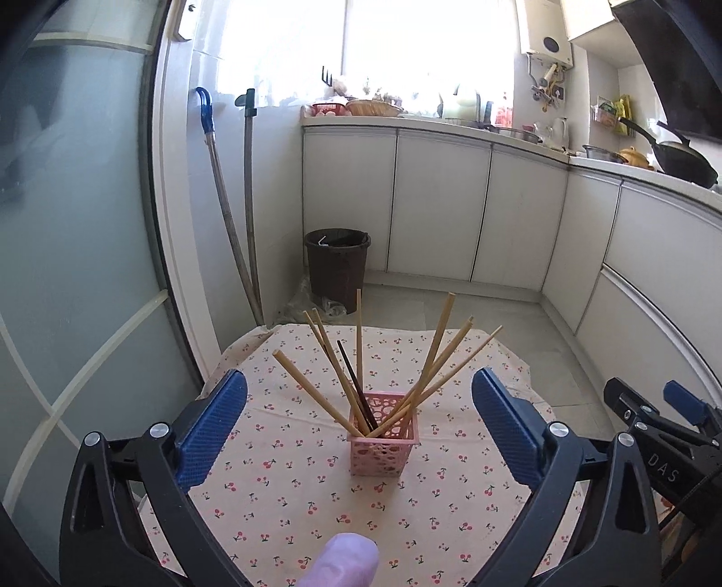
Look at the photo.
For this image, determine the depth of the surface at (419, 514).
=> Looking through the camera, the surface at (419, 514) is about 261 mm away.
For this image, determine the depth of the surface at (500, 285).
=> Looking through the camera, the surface at (500, 285) is about 1241 mm away.
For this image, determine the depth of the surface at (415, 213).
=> Looking through the camera, the surface at (415, 213) is about 1141 mm away.
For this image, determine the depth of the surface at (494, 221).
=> Looking through the camera, the surface at (494, 221) is about 1095 mm away.
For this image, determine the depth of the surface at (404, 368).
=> Looking through the camera, the surface at (404, 368) is about 492 mm away.
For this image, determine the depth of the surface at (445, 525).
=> Looking through the camera, the surface at (445, 525) is about 242 mm away.
